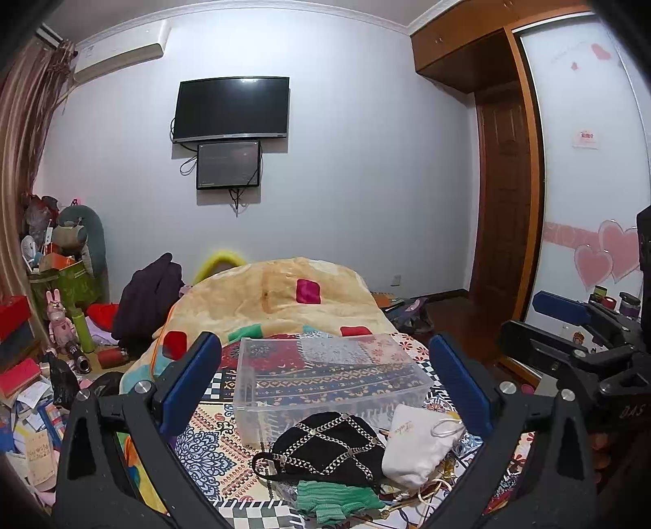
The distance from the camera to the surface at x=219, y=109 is 1.21 metres.
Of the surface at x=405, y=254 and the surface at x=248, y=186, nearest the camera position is the surface at x=248, y=186.
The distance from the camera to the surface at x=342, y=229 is 1.72 metres.
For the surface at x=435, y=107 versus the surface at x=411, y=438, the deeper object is the surface at x=435, y=107.
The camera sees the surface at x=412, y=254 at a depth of 1.95 metres.
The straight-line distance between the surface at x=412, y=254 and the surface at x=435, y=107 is 1.32 metres.
